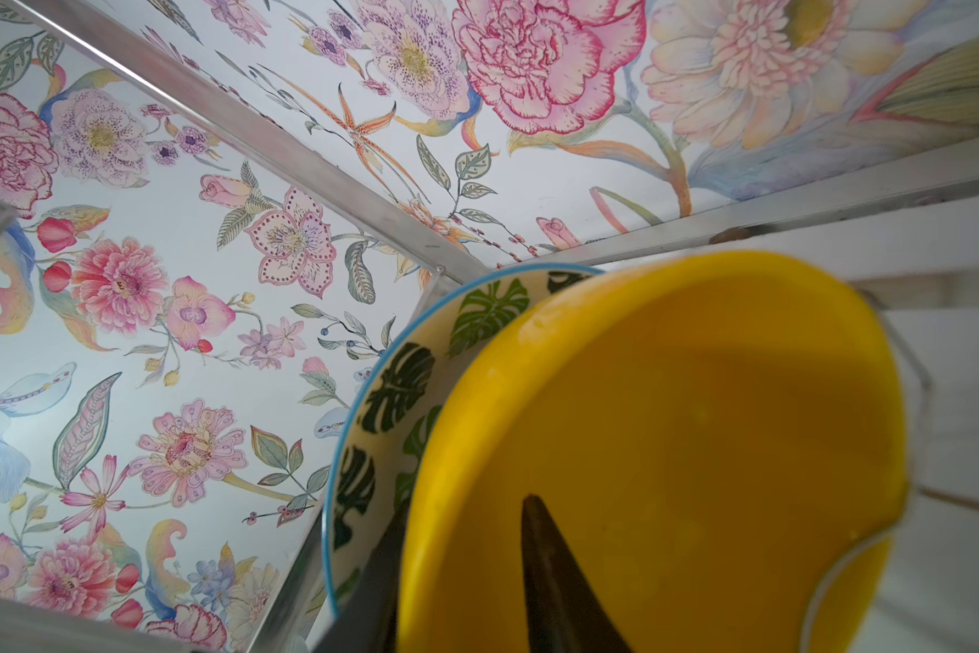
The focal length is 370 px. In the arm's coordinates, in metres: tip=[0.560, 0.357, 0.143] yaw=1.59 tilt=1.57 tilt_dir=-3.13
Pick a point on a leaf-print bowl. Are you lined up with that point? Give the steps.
Leaf-print bowl: at (395, 411)
Spot straight below the gripper: (463, 517)
Offset right in the image ≈ 0.008 m, after correcting for the viewing angle (in raw pixels, the point is left of the landing spot)
Offset up in the image ≈ 0.013 m
Image right, in the arm's axes = (cos(yaw), sin(yaw)) = (cos(1.59), sin(1.59)) = (-0.019, 1.000)
Image up, in the arm's axes = (-sin(yaw), cos(yaw)) = (-1.000, -0.019)
Move = offset right × image right + offset up × image up = 0.008 × (-0.019, 1.000) + 0.013 × (-1.000, -0.019) = (-0.013, 0.008) m
Goal = tip + move = (0.560, 0.357) + (-0.013, 0.008) = (0.547, 0.365) m
Length of the move = √((-0.013)² + 0.008²) = 0.015 m
Lined up (within 0.02 m)? 0.015 < 0.02, so yes
